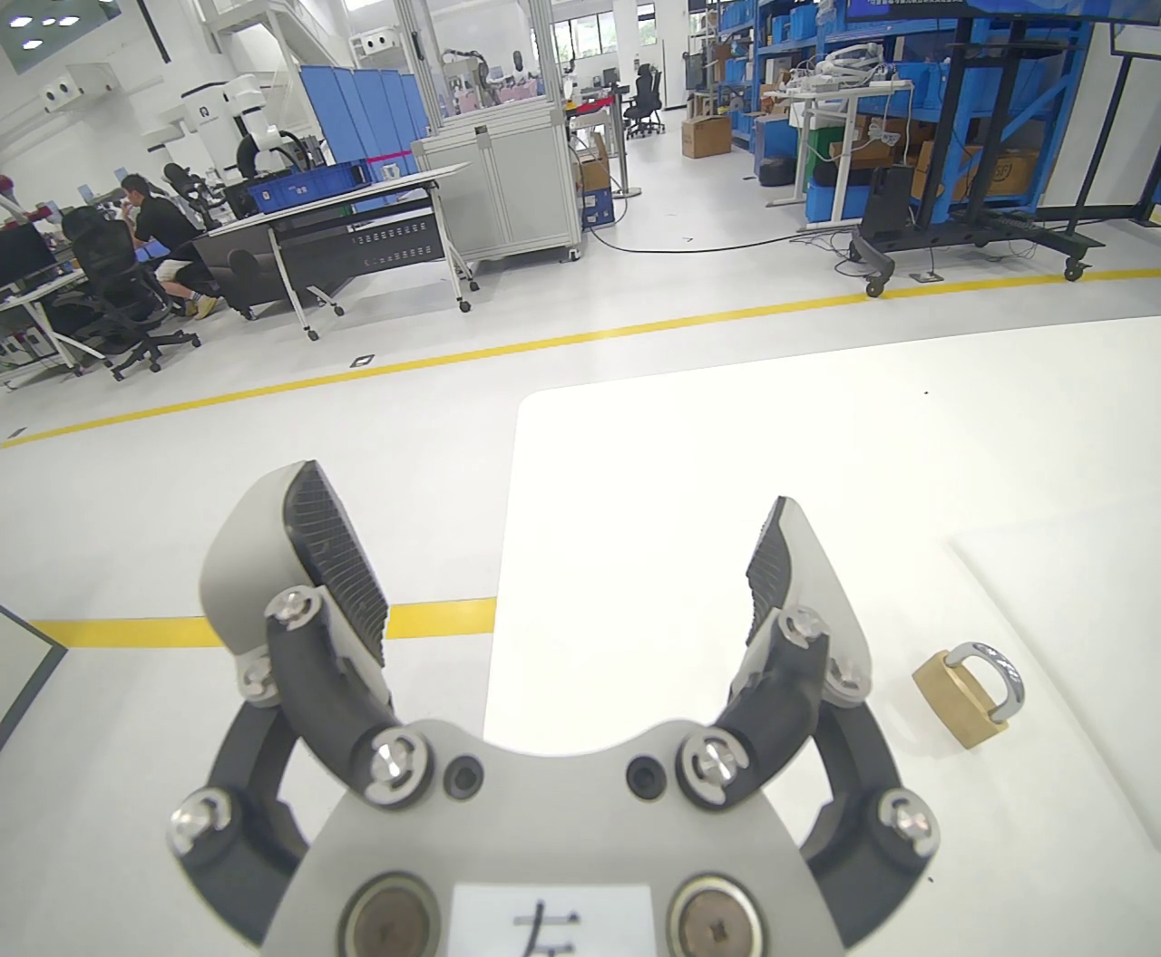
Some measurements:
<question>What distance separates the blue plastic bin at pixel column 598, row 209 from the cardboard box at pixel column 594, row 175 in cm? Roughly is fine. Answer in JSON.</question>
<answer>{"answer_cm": 24}</answer>
